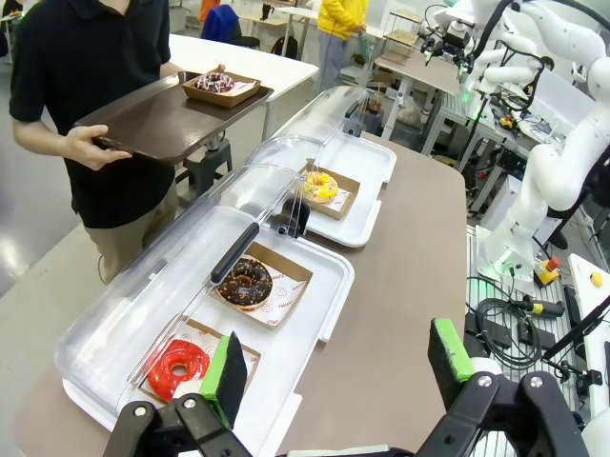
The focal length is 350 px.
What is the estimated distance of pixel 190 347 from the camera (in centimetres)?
44.1

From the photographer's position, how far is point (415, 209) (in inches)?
32.93

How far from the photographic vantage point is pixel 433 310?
623mm

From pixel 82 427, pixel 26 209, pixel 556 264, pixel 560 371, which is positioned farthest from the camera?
pixel 26 209

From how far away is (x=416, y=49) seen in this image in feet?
8.868

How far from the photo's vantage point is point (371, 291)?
62.6 centimetres

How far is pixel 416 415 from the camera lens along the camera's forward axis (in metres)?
0.469

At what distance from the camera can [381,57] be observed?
2.240 m

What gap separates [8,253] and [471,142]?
3067 mm

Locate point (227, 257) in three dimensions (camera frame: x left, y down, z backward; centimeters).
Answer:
(8.1, 2.5, -35.7)

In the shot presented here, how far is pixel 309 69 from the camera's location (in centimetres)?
152.1

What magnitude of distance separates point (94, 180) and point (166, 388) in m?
0.503

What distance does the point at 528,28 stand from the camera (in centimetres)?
272.3

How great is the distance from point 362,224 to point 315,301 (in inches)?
9.32

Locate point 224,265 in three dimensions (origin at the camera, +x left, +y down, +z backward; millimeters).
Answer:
(82, 33, -349)

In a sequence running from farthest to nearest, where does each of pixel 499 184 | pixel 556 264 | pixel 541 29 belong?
1. pixel 499 184
2. pixel 556 264
3. pixel 541 29

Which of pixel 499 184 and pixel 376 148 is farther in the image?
pixel 499 184

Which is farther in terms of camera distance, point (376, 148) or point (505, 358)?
point (376, 148)

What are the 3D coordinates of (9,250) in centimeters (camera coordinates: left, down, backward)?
(159.3, 9.3, -137.1)

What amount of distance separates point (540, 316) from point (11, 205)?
266.2 cm

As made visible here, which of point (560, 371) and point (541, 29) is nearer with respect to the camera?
point (541, 29)

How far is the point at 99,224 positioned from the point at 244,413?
2.010ft

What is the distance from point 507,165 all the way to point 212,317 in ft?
8.500
